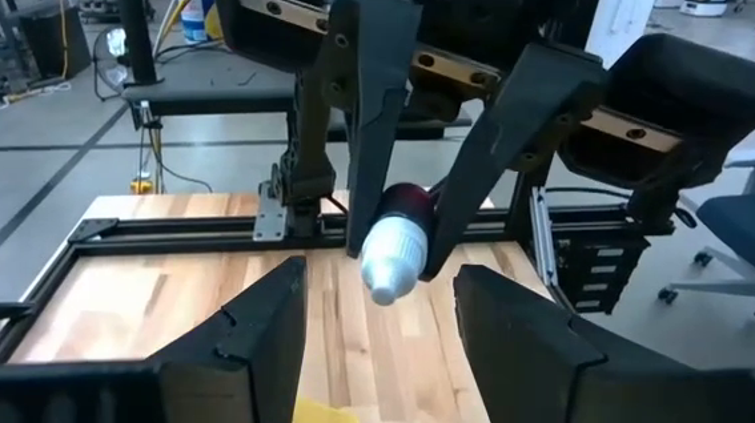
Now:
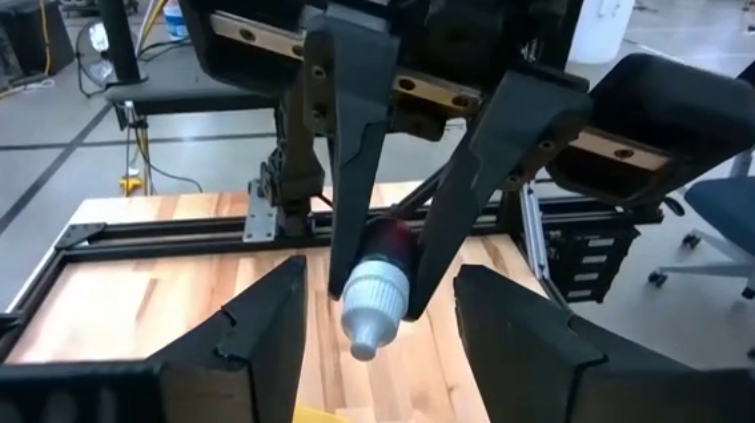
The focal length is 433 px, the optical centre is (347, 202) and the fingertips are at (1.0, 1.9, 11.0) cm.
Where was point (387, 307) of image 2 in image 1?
[407, 257]
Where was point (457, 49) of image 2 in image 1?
[478, 24]
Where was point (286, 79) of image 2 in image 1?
[307, 60]
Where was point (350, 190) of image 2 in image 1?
[371, 149]
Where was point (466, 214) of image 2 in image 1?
[484, 182]
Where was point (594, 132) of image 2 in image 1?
[608, 111]
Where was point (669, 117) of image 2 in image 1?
[682, 95]
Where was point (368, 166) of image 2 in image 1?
[389, 124]
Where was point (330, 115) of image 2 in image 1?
[351, 83]
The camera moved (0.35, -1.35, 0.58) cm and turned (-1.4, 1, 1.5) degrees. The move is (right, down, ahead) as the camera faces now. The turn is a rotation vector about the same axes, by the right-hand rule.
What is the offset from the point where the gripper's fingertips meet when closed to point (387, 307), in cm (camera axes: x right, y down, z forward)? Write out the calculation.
Match in image 1: (407, 257)
Lens distortion: small
Without the rotation = (407, 257) rotated by (1.4, -1, -1.5) degrees = (400, 245)
Disparity in y = 245 - 307 = -62 px
Pixels from centre = 245 - 202 = 43 px
Depth = (focal length * move down - pixels from centre * move ahead) / disparity = (433 * (-1.35) - 43 * 0.58) / (-62) = (-584.55 - 24.94) / (-62) = -609.49 / (-62) = 9.8 cm
Right of the camera = (x - centre x) * depth / focal length = (387 - 347) * 9.8 / 433 = 0.9 cm
Down from the camera = (y - centre y) * depth / focal length = (307 - 202) * 9.8 / 433 = 2.4 cm
From the fingertips = (right, down, depth) - fingertips = (0.9, 2.4, 9.8) - (1.0, 1.9, 11.0) = (-0.1, 0.5, -1.2) cm
Between the fingers? yes
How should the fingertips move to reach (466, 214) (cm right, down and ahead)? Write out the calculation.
Match in image 1: (484, 182)
Lens distortion: small
Without the rotation = (484, 182) rotated by (1.4, -1, -1.5) degrees = (475, 168)
Disparity in y = 168 - 214 = -46 px
Pixels from centre = 168 - 202 = -34 px
Depth = (focal length * move down - pixels from centre * move ahead) / disparity = (433 * (-1.35) - (-34) * 0.58) / (-46) = (-584.55 - (-19.72)) / (-46) = -564.83 / (-46) = 12.3 cm
Right of the camera = (x - centre x) * depth / focal length = (466 - 347) * 12.3 / 433 = 3.4 cm
Down from the camera = (y - centre y) * depth / focal length = (214 - 202) * 12.3 / 433 = 0.3 cm
From the fingertips = (right, down, depth) - fingertips = (3.4, 0.3, 12.3) - (1.0, 1.9, 11.0) = (2.4, -1.6, 1.3) cm
Between the fingers? no
